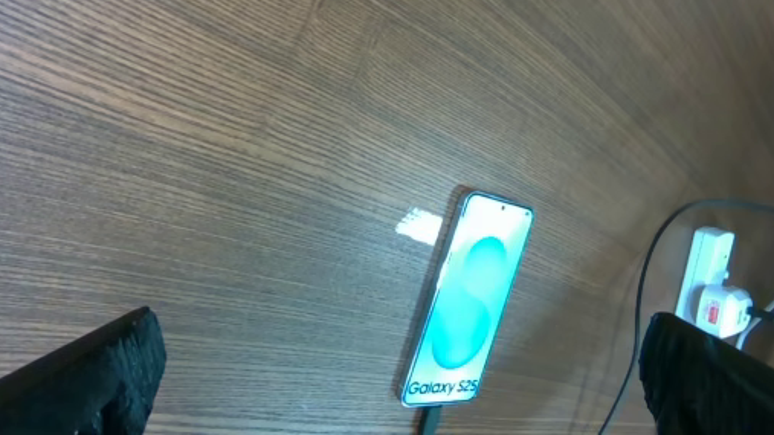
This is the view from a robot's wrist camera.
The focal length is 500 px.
Question: Depth to the phone, please. Answer in centimeters. Tell me briefly.
Answer: About 33.0 cm.

Question: Please tell me how long the phone is. Answer in centimeters. Tell me briefly.
Answer: Around 14.5 cm long.

